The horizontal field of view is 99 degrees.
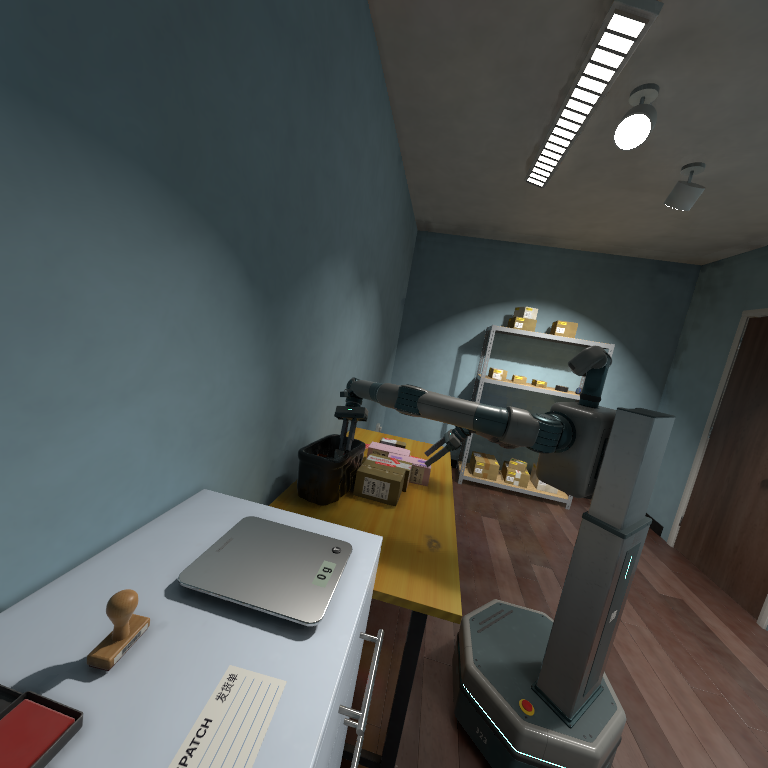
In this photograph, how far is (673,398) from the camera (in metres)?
3.198

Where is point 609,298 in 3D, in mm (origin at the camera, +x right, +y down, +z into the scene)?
(2295, -870, 3343)

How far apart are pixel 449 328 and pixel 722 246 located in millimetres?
2312

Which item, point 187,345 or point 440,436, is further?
point 440,436

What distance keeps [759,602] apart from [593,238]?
9.514ft

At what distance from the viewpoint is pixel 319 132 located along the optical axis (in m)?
1.026

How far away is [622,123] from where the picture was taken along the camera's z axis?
1.351m

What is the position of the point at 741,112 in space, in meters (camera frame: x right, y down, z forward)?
(1.505, -1.143, 1.383)

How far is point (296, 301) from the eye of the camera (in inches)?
43.12

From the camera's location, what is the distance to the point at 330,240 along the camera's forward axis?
1278mm

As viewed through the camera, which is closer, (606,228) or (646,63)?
(646,63)

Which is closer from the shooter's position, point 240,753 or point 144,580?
point 240,753

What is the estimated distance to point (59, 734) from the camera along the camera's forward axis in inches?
12.41

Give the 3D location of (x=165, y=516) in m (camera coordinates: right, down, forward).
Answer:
(-0.448, 0.272, 0.674)

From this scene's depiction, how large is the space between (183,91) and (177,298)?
13.32 inches

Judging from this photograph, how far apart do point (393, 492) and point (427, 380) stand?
2.594 m

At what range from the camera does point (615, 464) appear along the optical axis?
1003mm

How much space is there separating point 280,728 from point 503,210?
3.177 meters

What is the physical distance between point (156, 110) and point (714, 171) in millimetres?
2602

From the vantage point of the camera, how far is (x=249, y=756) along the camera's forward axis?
1.092ft

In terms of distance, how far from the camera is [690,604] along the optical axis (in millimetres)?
2151

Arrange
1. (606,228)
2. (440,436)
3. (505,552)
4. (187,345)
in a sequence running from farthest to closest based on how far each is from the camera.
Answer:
1. (440,436)
2. (606,228)
3. (505,552)
4. (187,345)

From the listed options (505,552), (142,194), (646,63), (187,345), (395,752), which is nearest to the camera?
(142,194)
